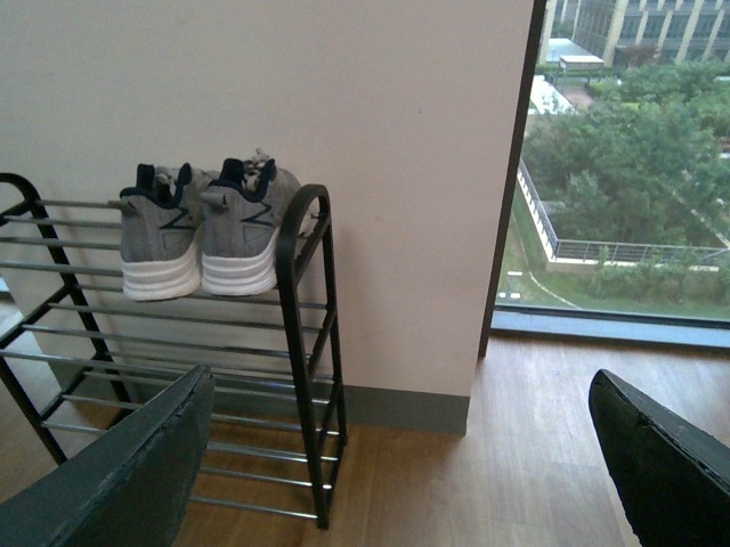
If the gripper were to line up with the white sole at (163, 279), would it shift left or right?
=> left
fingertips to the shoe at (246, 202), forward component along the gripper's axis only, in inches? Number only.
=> 13.7
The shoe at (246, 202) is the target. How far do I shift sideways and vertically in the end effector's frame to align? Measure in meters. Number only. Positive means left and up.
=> +0.126, -0.088
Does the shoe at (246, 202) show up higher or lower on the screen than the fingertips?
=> higher
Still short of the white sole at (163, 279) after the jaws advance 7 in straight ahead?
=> yes
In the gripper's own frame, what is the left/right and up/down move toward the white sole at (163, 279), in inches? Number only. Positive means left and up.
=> +8.6, -6.5
